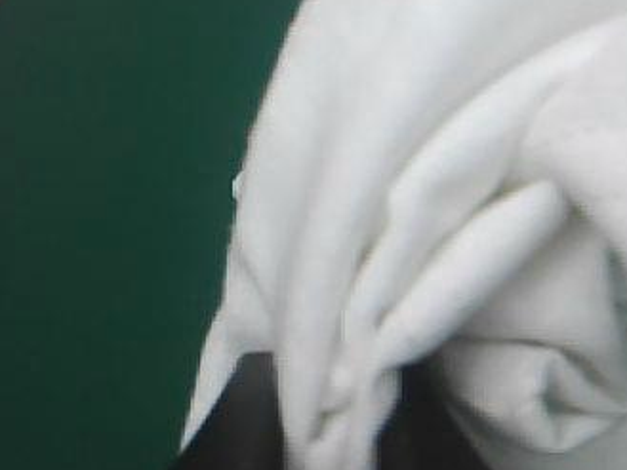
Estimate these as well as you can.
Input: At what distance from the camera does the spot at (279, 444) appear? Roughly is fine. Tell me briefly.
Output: Close to 98 millimetres.
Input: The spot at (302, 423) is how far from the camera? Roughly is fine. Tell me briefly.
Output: Looks like 95 millimetres.
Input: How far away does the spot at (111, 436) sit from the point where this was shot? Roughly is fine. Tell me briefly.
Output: Maybe 432 millimetres.
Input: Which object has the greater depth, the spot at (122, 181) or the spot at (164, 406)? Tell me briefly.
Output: I'd go with the spot at (122, 181).
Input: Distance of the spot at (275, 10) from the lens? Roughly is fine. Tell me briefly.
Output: It's 431 millimetres away.
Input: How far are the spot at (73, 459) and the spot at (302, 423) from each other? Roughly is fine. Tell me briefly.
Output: I get 377 millimetres.
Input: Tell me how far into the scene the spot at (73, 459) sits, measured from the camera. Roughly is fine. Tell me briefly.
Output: About 446 millimetres.
